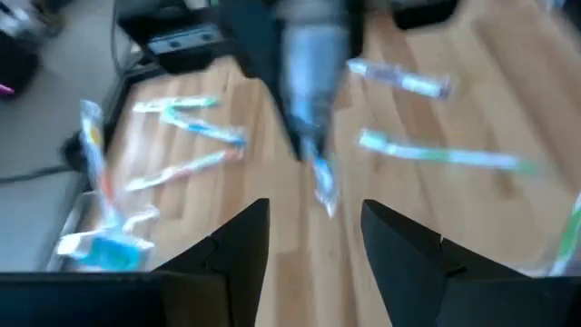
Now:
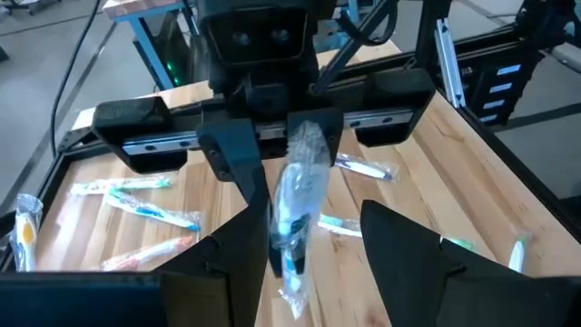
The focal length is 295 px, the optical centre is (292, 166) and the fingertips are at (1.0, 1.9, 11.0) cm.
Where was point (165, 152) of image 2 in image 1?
[191, 50]
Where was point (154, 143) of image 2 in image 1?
[178, 39]
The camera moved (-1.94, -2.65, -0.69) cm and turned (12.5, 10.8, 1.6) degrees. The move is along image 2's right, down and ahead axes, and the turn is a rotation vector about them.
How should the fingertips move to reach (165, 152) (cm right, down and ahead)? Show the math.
Match in image 1: (191, 50)
Lens distortion: small
Corrected for the turn = (191, 50) rotated by (-12.5, -10.8, -1.6) degrees = (130, 117)
Parallax in x = 130 - 165 = -35 px
Pixels from centre = 130 - 292 = -162 px
Depth = (focal length · move right - pixels from centre · move ahead) / parallax = (295 · (-1.94) - (-162) · (-0.69)) / (-35) = (-572.3 - 111.78) / (-35) = -684.08 / (-35) = 19.5 cm
Right of the camera = (x - centre x) · depth / focal length = (165 - 292) · 19.5 / 295 = -8.4 cm
Down from the camera = (y - centre y) · depth / focal length = (152 - 166) · 19.5 / 295 = -0.9 cm
From the fingertips = (right, down, depth) - fingertips = (-8.4, -0.9, 19.5) - (1.0, 1.9, 11.0) = (-9.4, -2.8, 8.5) cm
Is that point where the fingertips would close? no
